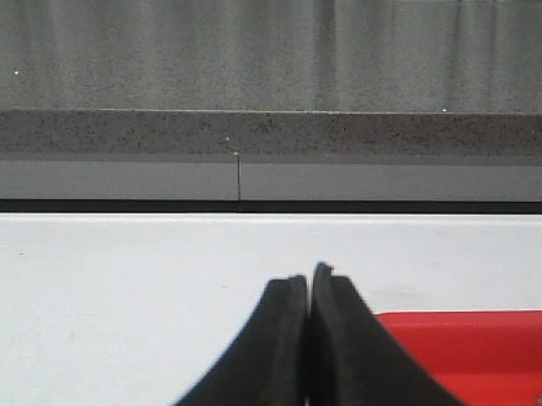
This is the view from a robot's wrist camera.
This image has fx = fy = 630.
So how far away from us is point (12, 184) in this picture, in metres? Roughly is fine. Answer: 0.58 metres
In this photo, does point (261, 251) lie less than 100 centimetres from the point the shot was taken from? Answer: yes
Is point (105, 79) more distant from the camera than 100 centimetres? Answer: no
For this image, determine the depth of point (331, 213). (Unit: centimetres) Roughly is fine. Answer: 58 centimetres
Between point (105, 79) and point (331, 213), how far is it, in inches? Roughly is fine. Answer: 10 inches
